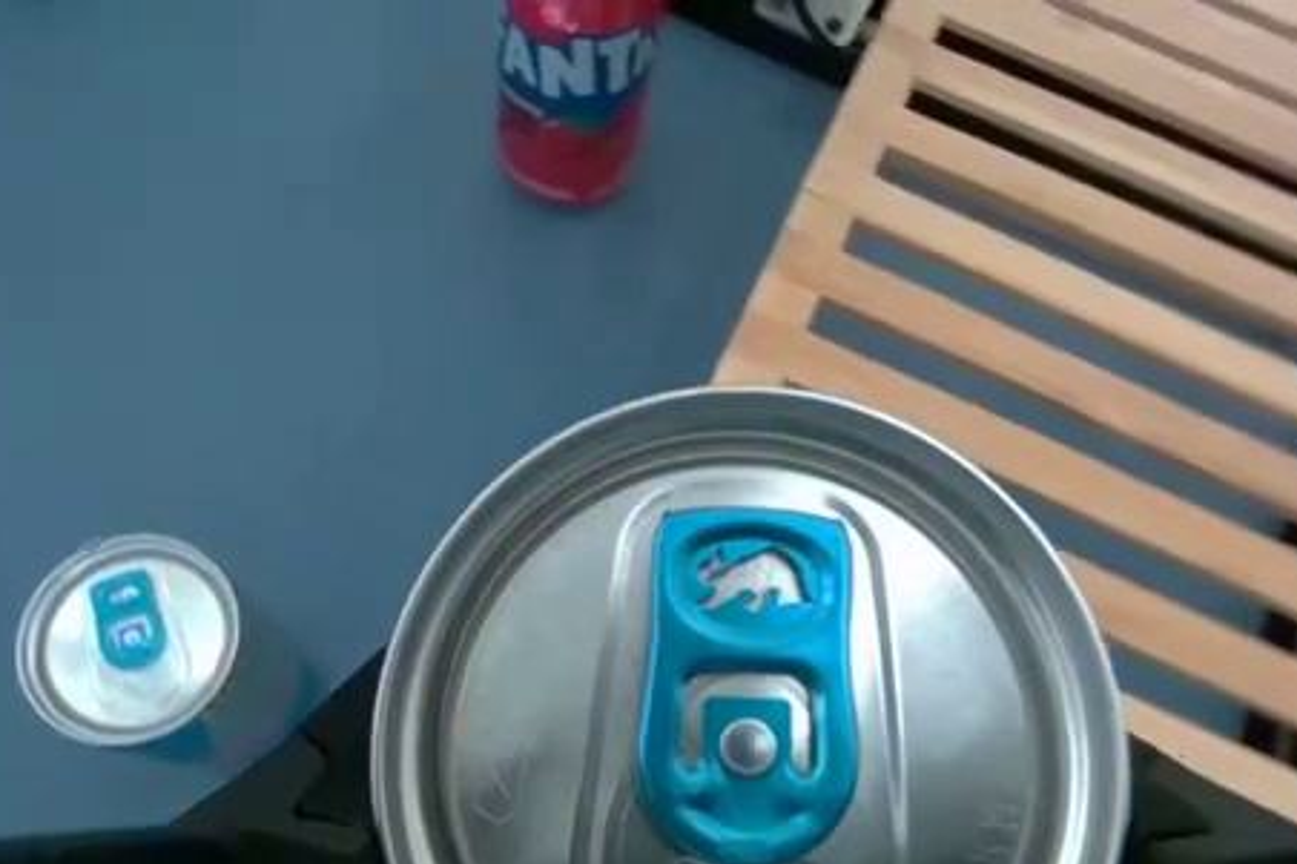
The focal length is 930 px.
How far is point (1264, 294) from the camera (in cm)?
24.2
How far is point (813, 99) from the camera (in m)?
0.453
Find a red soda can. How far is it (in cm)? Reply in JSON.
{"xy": [578, 44], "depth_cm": 33.4}
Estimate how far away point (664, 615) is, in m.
0.078
